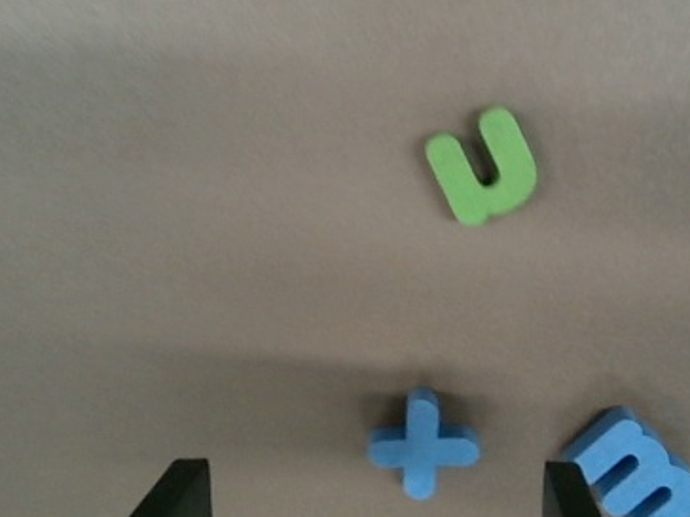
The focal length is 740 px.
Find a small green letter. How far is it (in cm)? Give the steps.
Pixel: (476, 201)
Edges: (442, 187), (528, 146)
Apparent size = √((528 - 442)² + (187 - 146)²) = 95 px
Physical size ≈ 2.3 cm
Distance = focal length × physical size / apparent size = 740 × 2.3 / 95 = 17.9 cm
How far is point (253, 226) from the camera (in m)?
0.191
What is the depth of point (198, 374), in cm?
20.1
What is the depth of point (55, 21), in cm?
17.9
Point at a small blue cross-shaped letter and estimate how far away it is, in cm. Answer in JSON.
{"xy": [421, 447], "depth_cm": 19.6}
